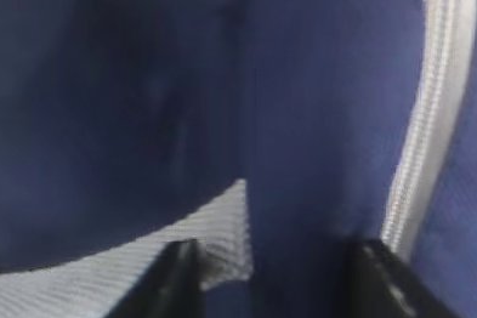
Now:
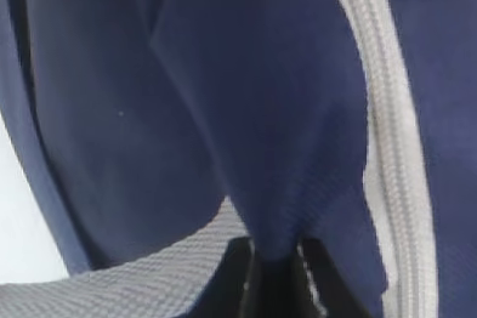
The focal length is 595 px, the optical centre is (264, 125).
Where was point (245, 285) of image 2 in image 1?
on the gripper
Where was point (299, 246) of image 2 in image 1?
on the gripper
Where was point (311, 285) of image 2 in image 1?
on the gripper
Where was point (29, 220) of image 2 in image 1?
out of view
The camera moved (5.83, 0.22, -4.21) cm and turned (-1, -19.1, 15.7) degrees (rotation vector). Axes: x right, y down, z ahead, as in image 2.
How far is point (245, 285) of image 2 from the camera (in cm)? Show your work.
Match in image 1: it moves with the camera, so can't triangulate
Depth ≈ 9.5 cm
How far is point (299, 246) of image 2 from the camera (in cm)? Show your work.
Match in image 1: it moves with the camera, so can't triangulate
Depth ≈ 10.8 cm
